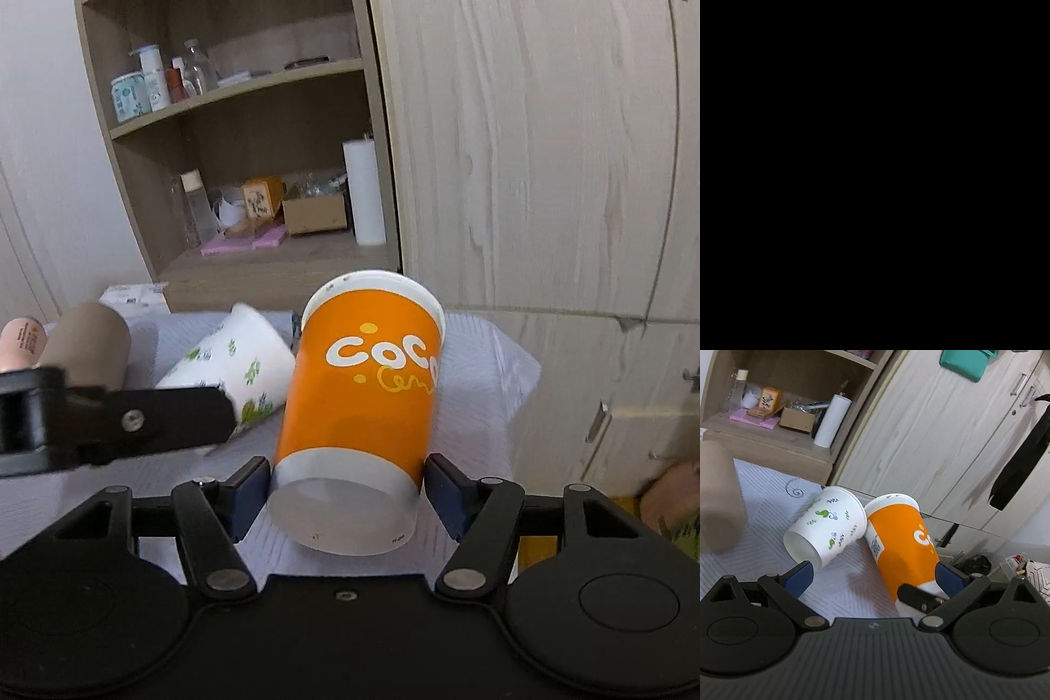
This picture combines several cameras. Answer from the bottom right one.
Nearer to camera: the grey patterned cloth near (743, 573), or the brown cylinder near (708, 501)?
The brown cylinder
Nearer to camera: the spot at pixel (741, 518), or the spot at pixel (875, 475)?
The spot at pixel (741, 518)
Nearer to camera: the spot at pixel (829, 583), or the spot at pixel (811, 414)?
The spot at pixel (829, 583)
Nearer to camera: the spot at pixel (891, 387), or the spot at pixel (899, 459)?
The spot at pixel (891, 387)
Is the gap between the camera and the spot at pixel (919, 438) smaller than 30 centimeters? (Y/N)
N
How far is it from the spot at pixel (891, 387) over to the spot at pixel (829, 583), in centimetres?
44.6 centimeters
